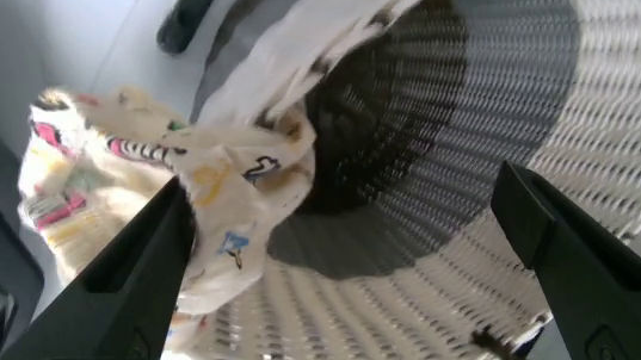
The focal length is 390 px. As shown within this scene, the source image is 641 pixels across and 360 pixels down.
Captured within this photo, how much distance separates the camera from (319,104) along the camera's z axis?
674 mm

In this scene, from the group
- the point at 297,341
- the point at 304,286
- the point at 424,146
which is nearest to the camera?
the point at 297,341

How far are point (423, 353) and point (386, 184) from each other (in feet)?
1.065

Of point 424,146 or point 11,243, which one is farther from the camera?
point 424,146

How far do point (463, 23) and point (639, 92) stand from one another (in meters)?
0.237

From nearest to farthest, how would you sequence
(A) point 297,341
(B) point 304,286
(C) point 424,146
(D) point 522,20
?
(A) point 297,341 < (B) point 304,286 < (D) point 522,20 < (C) point 424,146

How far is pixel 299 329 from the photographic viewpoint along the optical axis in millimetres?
279

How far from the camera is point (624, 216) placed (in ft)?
1.137

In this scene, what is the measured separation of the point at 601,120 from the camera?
0.410 m

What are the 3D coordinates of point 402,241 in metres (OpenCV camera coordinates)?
(0.101, 0.074, 0.471)

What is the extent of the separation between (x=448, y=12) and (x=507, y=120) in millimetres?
180

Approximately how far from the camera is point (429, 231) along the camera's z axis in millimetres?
471

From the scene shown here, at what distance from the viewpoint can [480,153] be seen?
518 mm

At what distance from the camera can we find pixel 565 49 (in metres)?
0.441

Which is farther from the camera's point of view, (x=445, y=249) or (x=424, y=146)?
(x=424, y=146)

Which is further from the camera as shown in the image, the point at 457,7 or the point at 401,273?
the point at 457,7

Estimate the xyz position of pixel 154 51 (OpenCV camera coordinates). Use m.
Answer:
(-0.238, -0.185, 0.560)

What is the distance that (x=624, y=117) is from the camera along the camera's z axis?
39.5 cm

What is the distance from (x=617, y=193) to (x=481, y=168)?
157 mm

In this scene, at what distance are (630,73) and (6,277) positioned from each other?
0.645 metres

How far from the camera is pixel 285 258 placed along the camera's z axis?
382 mm

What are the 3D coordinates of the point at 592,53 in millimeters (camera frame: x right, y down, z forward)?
(296, -138, 416)

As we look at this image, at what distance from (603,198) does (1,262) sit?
0.569 metres
